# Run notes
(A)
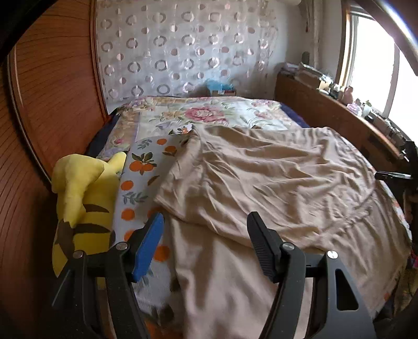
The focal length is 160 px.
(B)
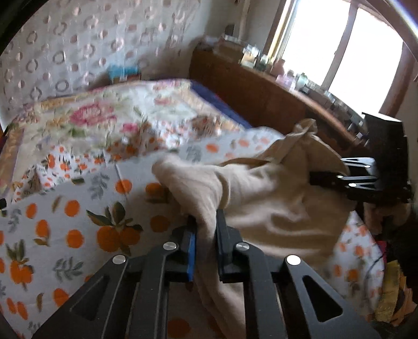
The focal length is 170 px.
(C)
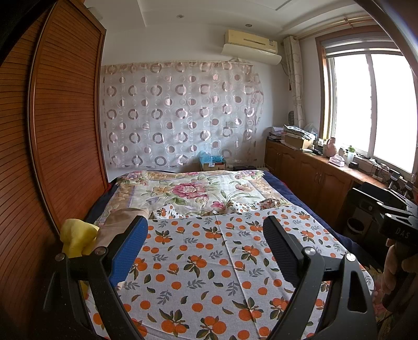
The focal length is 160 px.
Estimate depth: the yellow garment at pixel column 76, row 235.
Approximately 39.2 cm.
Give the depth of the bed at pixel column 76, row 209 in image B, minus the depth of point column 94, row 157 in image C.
-84.9 cm.
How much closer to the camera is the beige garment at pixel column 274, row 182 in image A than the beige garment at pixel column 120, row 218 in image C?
17.8 cm.
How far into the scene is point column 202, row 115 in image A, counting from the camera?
Approximately 100.8 cm.
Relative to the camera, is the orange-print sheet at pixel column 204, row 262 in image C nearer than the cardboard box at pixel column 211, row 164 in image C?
Yes.
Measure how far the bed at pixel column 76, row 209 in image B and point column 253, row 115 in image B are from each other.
Approximately 151.3 cm.
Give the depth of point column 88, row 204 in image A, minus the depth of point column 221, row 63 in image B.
-118.9 cm.
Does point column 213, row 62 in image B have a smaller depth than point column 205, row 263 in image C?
No.
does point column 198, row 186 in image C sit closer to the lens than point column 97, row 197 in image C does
No.
